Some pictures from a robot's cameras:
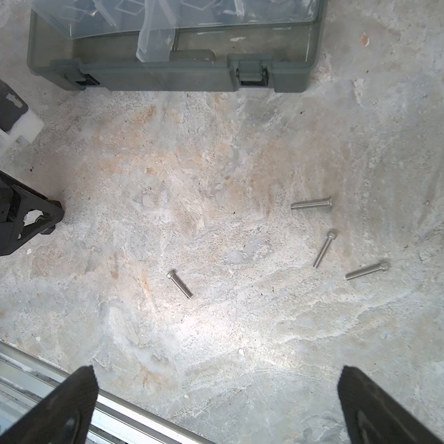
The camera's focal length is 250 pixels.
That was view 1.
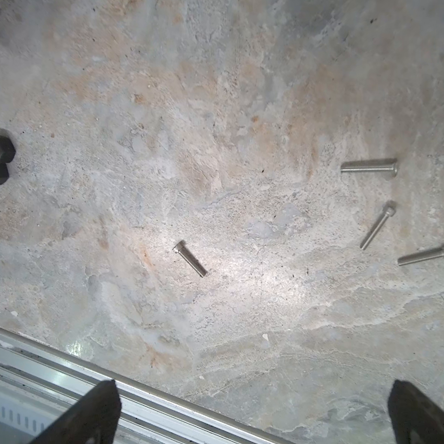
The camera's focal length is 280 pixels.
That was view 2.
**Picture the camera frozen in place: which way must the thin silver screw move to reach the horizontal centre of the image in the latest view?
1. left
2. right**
1

